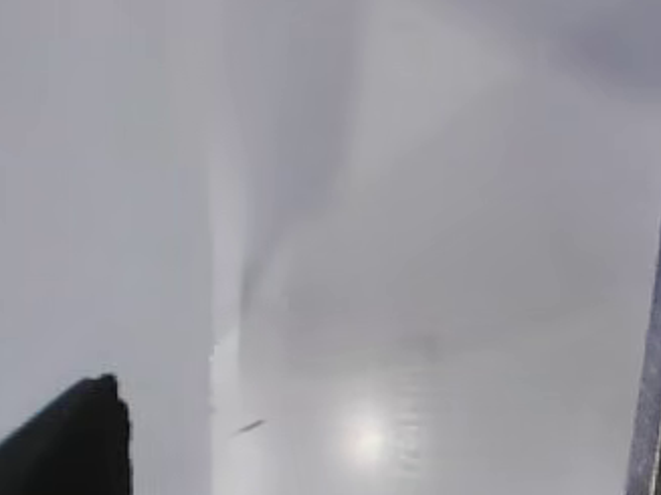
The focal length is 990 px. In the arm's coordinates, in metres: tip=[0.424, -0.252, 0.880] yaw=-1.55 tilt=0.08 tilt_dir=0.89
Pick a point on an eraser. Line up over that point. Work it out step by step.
Eraser: pixel (437, 308)
Where the gripper would land: (408, 360)
Offset right in the image ≈ 0.004 m
Offset up in the image ≈ 0.008 m
Image right, in the arm's axes = (cos(yaw), sin(yaw)) = (cos(-1.55), sin(-1.55)) = (0.021, -1.000)
Image up, in the arm's axes = (-sin(yaw), cos(yaw)) = (1.000, 0.021)
Move = offset right * image right + offset up * image up = 0.004 * (0.021, -1.000) + 0.008 * (1.000, 0.021) = (0.008, -0.004) m
New position = tip + move = (0.424, -0.252) + (0.008, -0.004) = (0.432, -0.256) m
Length of the move = sqrt(0.008^2 + (-0.004)^2) = 0.009 m
Lined up to begin with (within 0.02 m)? 0.009 < 0.02, so yes
